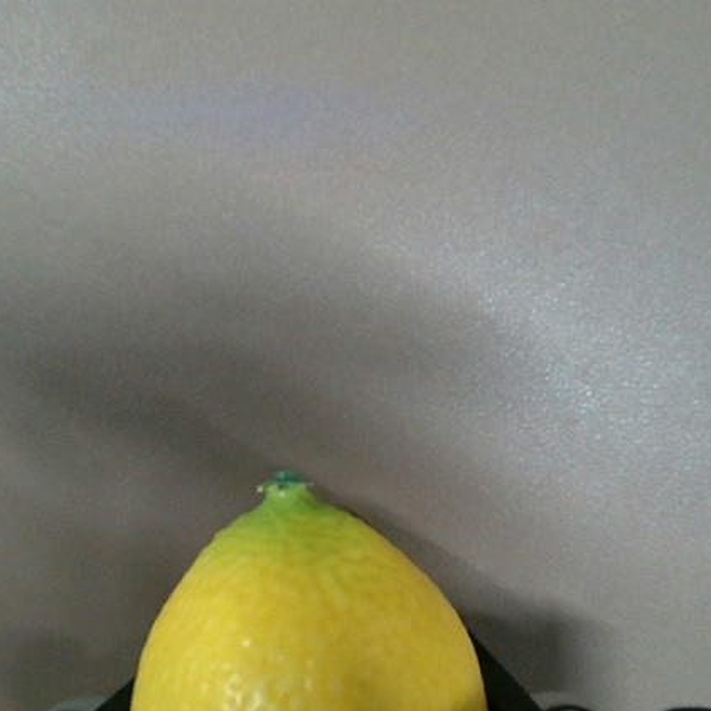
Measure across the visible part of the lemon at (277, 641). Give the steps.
Actual size ≈ 5.8 cm
Opposite edges: (147, 641), (469, 641)
Size in pixels = 469 − 147 = 322 px
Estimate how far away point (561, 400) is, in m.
0.140
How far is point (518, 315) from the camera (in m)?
0.138
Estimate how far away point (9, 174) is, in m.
0.139
